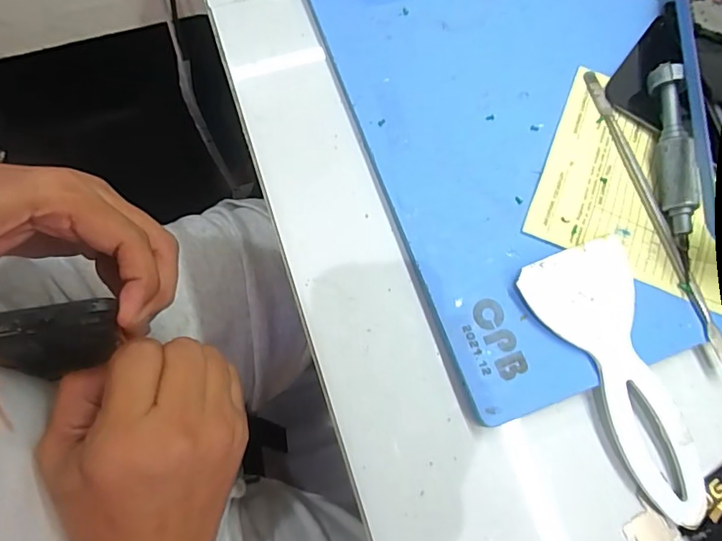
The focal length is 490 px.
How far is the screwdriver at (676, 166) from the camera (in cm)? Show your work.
Edge pixels: (662, 63), (687, 268)
True size across the line of sight ≈ 10.2 cm
Size in the image = √((687 - 662)² + (268 - 63)²) = 207 px
Distance from the camera = focal length · true size / size in the image = 490 · 10.2 / 207 = 24.1 cm
